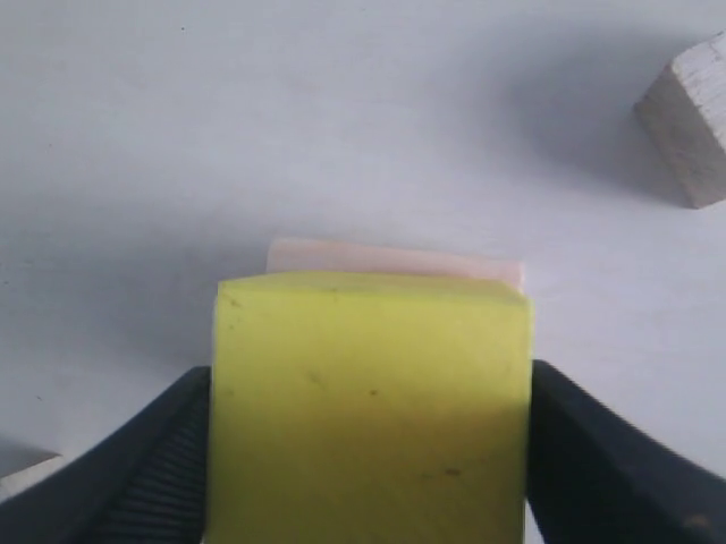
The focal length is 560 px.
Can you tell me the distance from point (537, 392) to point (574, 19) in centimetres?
19.8

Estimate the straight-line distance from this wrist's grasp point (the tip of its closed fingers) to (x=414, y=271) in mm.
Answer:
59

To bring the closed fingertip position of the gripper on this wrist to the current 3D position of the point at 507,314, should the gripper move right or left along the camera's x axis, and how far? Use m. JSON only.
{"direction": "right", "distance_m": 0.022}

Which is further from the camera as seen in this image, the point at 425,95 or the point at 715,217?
the point at 425,95

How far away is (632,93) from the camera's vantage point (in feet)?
0.770

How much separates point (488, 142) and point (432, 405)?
17.8cm

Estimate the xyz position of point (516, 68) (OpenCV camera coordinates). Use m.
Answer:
(0.068, -0.080, 0.247)

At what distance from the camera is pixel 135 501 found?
75 mm

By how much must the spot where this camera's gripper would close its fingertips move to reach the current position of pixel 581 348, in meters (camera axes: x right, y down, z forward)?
(0.090, 0.007, 0.114)

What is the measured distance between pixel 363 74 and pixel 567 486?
214 mm

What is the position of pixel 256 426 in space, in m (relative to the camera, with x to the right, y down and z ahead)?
(-0.017, 0.030, 0.094)

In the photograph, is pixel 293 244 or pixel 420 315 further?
pixel 293 244

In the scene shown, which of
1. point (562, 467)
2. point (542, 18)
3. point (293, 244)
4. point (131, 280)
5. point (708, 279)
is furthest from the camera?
point (131, 280)

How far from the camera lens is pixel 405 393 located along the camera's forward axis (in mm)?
92

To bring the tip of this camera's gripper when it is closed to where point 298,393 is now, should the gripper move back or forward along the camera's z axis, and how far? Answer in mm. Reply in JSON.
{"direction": "back", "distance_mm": 27}

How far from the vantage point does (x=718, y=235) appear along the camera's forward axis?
225mm

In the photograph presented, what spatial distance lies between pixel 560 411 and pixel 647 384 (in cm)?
16.3

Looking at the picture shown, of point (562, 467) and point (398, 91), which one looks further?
point (398, 91)

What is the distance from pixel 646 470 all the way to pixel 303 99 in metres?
0.230

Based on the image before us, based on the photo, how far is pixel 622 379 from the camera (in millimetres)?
230

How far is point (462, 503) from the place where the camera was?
7.0 centimetres

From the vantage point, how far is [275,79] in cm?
27.3

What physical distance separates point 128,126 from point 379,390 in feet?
0.818

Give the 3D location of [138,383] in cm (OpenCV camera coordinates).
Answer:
(-11.1, 6.7, 28.3)

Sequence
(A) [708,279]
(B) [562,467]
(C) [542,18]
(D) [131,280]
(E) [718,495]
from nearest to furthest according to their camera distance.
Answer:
(E) [718,495], (B) [562,467], (A) [708,279], (C) [542,18], (D) [131,280]

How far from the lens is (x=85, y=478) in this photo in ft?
0.239

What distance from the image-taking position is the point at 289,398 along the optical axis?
93 mm
